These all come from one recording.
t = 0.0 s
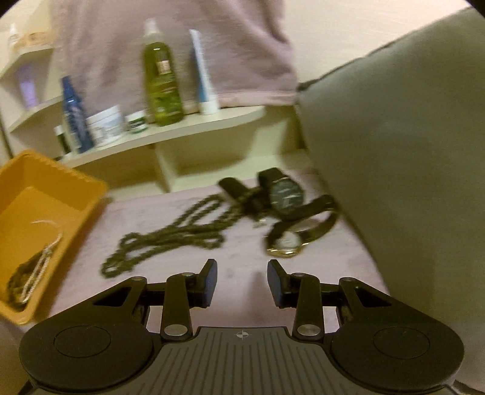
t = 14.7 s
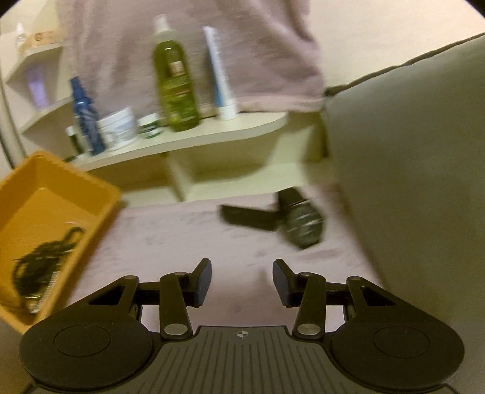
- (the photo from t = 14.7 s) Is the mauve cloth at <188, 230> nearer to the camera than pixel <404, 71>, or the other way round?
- Closer: pixel <404, 71>
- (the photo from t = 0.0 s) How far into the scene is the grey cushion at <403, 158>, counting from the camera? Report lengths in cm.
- Its depth is about 14.1 cm.
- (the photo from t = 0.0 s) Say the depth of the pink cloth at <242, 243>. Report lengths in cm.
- I'd say 22.9 cm.
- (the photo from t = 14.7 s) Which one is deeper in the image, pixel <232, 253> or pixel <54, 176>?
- The farther one is pixel <54, 176>.
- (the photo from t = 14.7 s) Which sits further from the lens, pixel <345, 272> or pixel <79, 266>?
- Pixel <79, 266>, by depth.
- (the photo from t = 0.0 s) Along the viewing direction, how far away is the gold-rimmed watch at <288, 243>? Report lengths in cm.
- That's 21.1 cm.
